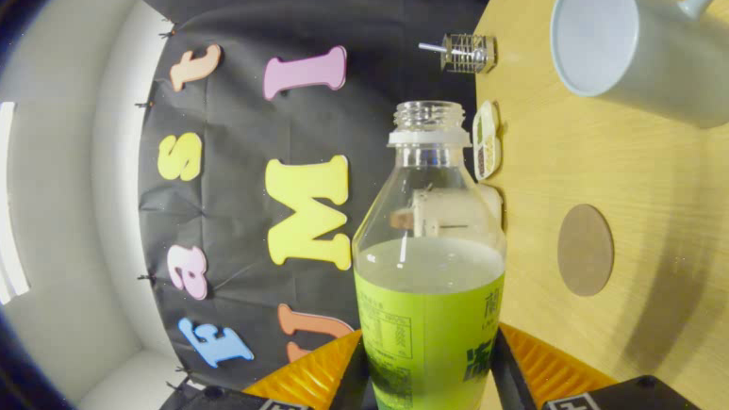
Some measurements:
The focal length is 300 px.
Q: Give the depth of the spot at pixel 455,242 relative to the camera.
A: approximately 0.095 m
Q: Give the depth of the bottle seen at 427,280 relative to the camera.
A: approximately 0.093 m
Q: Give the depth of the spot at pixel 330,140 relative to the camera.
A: approximately 0.805 m
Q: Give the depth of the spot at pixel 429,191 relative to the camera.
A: approximately 0.101 m
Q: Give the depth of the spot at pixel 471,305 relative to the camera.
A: approximately 0.092 m
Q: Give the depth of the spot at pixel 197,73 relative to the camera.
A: approximately 0.863 m
